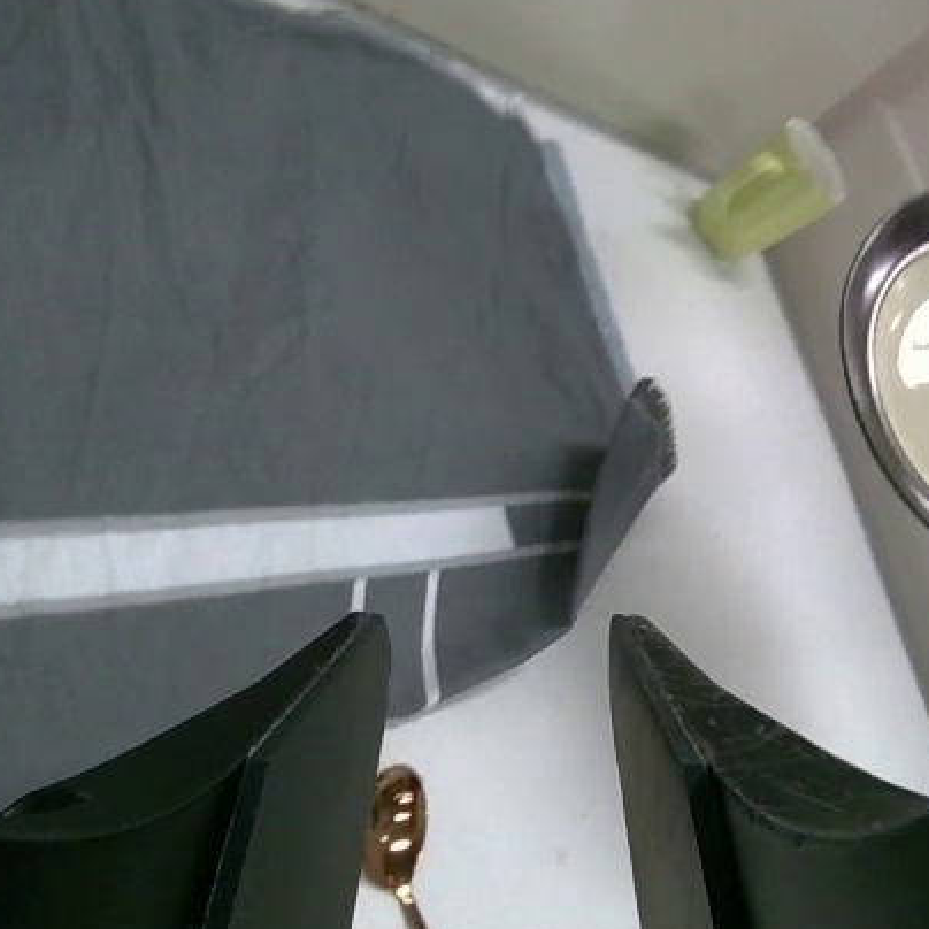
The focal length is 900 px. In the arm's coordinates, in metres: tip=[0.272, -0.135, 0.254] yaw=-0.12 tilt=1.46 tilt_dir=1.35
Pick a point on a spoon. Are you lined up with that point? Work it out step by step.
Spoon: at (396, 817)
Spot straight below the gripper: (63, 854)
Error right in the picture: about 0.124 m
Error up in the picture: about 0.028 m
Picture right, in the arm's axes = (cos(yaw), sin(yaw)) = (cos(-0.12), sin(-0.12)) = (0.993, -0.120)
Picture up, in the arm's axes = (-sin(yaw), cos(yaw)) = (0.120, 0.993)
Move = error right * picture right + error up * picture up = 0.124 * (0.993, -0.120) + 0.028 * (0.120, 0.993) = (0.126, 0.013) m
Goal = tip + move = (0.272, -0.135) + (0.126, 0.013) = (0.398, -0.122) m
Length of the move = sqrt(0.126^2 + 0.013^2) = 0.127 m
Lined up (within 0.02 m)? 0.127 >= 0.02, so no
